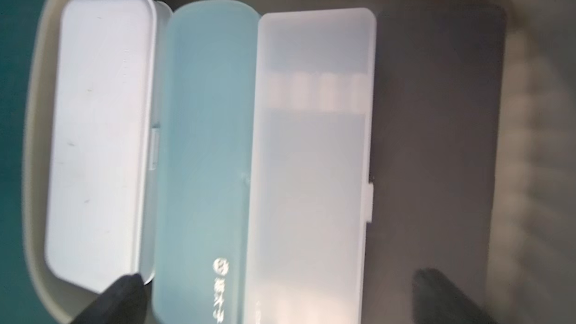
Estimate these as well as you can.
Is the dark case located at [437, 145] located left of the jaws in this frame? -> No
is the white case located at [101, 136] close enough for the fingertips if they can only reach 10 inches? -> Yes
Imagine someone sliding the teal case located at [207, 145] over to the white case located at [101, 136]. Right or left, in the image? -> Left
